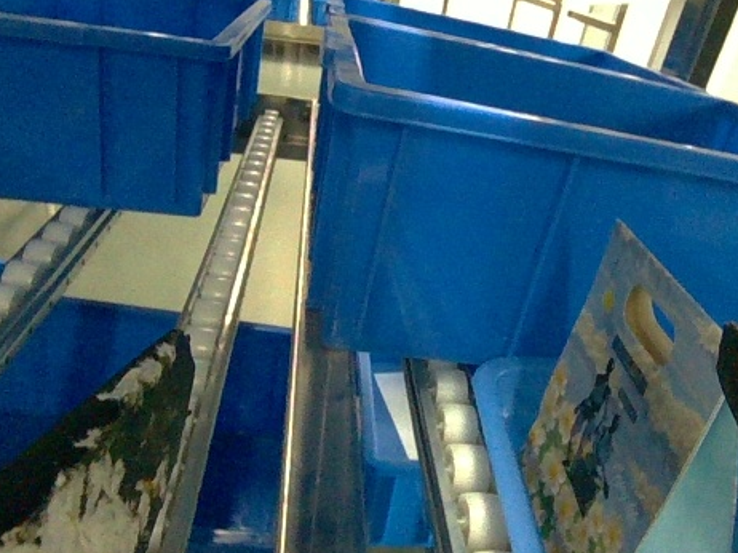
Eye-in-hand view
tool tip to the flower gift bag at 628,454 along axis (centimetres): 10
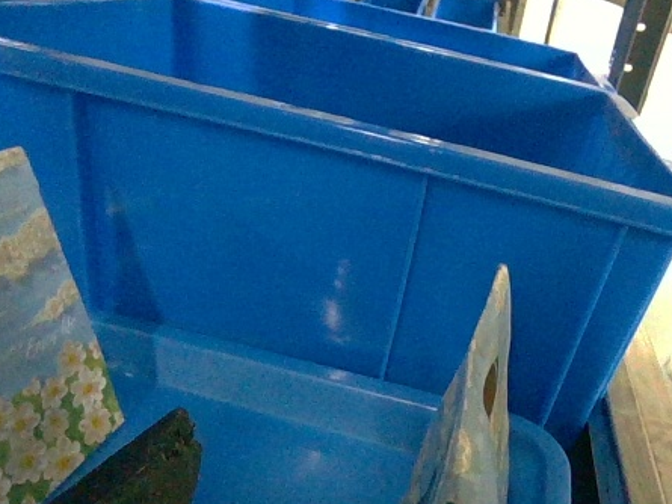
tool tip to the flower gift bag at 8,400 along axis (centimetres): 12
